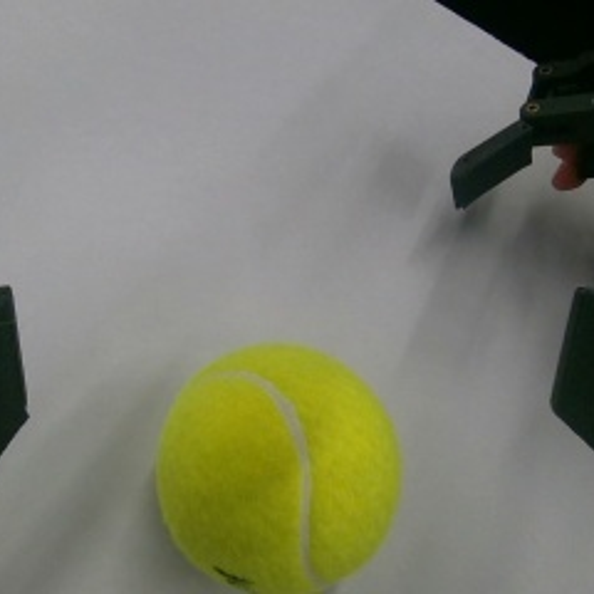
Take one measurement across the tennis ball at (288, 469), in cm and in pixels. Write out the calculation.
Actual size ≈ 6.1 cm
Opposite edges: (157, 469), (402, 469)
Size in pixels = 402 - 157 = 245 px
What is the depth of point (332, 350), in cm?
21.7
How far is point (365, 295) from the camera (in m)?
0.235
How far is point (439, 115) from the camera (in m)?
0.321
